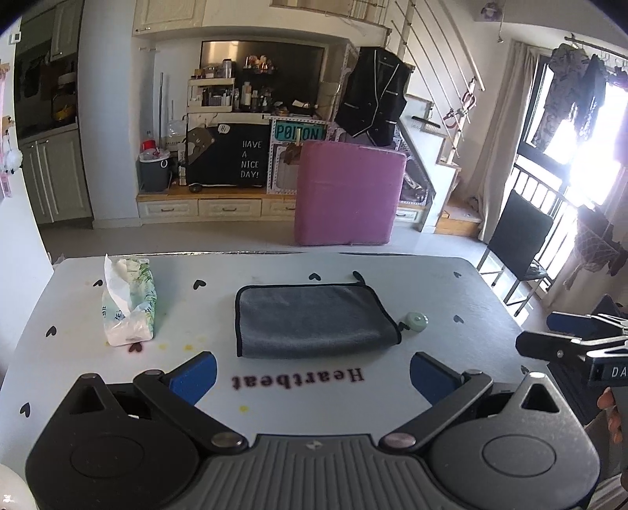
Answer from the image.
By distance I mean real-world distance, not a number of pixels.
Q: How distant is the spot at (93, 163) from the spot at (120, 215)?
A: 1.7 feet
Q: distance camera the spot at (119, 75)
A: 4.1 feet
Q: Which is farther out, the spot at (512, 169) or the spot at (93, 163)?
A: the spot at (512, 169)
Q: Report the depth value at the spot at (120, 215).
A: 6.4 feet
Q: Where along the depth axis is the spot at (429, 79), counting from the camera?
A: 5.5 feet
